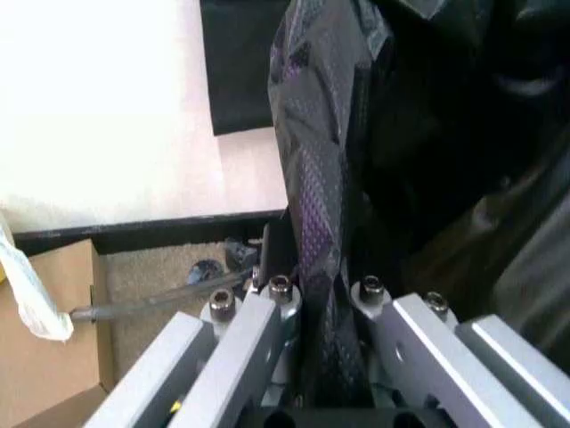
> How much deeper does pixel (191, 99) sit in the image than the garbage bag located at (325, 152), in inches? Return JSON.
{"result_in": 11.6}
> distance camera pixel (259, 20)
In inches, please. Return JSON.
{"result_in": 12.4}
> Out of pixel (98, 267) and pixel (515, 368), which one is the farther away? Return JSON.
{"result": "pixel (98, 267)"}
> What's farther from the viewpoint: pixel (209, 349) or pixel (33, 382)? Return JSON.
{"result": "pixel (33, 382)"}
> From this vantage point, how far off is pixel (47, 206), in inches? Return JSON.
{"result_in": 17.1}
